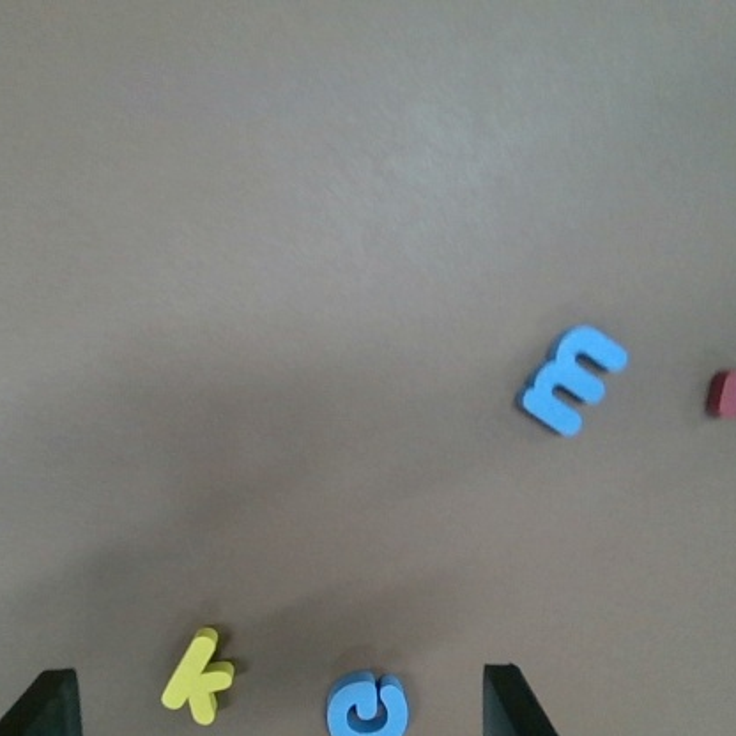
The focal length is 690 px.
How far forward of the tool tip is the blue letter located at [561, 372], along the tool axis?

Still 85 mm.

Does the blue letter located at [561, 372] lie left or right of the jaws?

Right.

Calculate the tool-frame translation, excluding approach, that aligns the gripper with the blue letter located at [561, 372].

It's 94 mm to the right and 70 mm up in the gripper's frame.

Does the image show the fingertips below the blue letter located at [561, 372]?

Yes.

